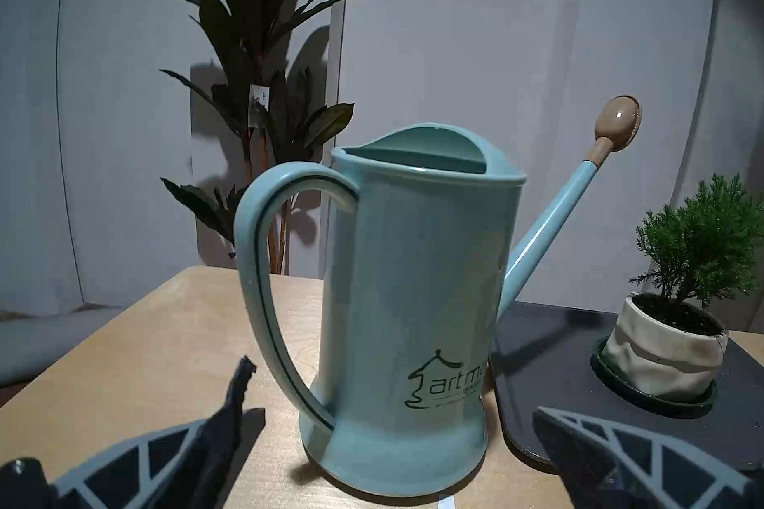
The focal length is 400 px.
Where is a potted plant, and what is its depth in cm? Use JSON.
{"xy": [678, 319], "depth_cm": 38.6}
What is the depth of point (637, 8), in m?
1.170
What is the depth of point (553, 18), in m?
1.357
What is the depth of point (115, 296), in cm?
181.5
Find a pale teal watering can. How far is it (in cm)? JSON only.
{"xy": [405, 296], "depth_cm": 21.5}
